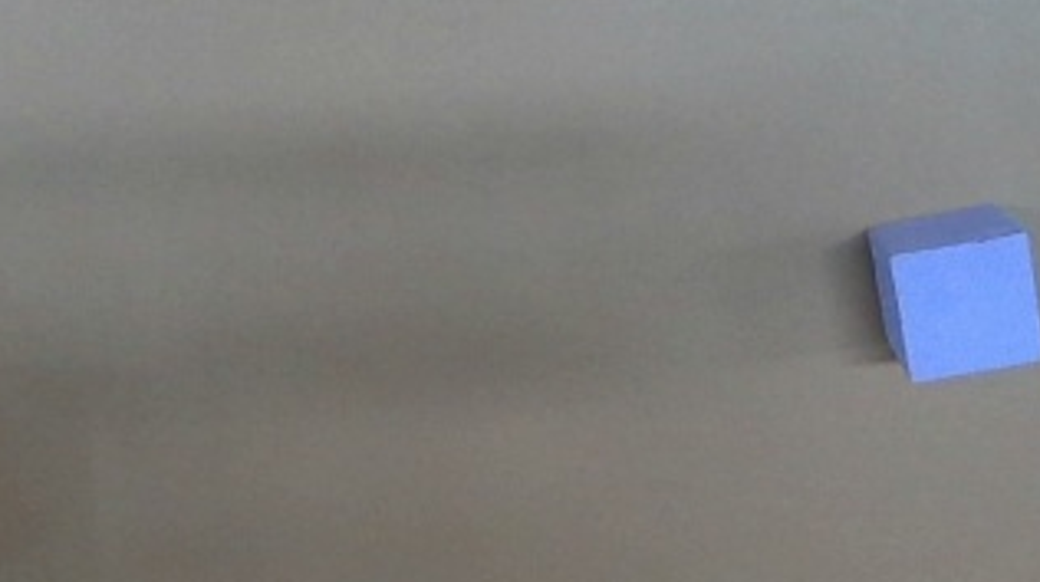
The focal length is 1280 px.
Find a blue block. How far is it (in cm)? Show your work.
Position in the image: (952, 271)
Opposite edges: (884, 307), (1033, 279)
Apparent size = sqrt((1033 - 884)**2 + (307 - 279)**2) = 152 px
True size ~ 6.3 cm
Distance from the camera = focal length * true size / apparent size = 1280 * 6.3 / 152 = 53.1 cm
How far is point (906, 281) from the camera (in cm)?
55.0
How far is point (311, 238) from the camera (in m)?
0.636
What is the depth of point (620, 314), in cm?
62.8
